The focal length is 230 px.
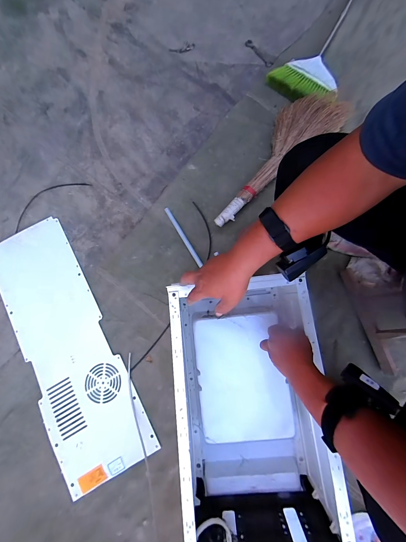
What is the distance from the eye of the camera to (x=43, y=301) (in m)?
0.79

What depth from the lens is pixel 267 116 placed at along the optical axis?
2.709 feet

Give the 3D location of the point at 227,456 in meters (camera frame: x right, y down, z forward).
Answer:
(0.068, 0.516, 0.692)

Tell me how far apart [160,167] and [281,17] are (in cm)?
76.7

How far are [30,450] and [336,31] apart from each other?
1.82 meters

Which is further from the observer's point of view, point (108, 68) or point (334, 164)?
point (108, 68)

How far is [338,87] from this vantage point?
775mm

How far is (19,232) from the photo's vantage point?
2.683 feet

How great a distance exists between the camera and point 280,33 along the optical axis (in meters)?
0.84

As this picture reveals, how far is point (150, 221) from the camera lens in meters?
0.81

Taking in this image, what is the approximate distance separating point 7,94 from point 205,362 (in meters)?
1.37

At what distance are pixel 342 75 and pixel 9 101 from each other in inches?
53.87

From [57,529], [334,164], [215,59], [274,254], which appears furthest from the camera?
[215,59]

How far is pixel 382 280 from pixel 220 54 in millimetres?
1023

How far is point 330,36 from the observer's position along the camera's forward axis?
0.84 metres

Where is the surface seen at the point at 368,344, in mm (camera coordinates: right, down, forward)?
(501, 217, 732)

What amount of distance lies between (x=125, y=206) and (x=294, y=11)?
3.323ft

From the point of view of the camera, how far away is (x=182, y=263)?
806 mm

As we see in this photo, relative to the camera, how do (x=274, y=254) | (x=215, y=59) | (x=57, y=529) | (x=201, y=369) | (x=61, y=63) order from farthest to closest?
(x=61, y=63) → (x=215, y=59) → (x=57, y=529) → (x=201, y=369) → (x=274, y=254)

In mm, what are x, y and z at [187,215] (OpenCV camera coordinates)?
(-58, -208, 813)

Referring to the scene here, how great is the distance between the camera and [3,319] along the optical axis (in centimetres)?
78.8

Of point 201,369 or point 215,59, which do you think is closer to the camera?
point 201,369

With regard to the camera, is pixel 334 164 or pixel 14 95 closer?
pixel 334 164
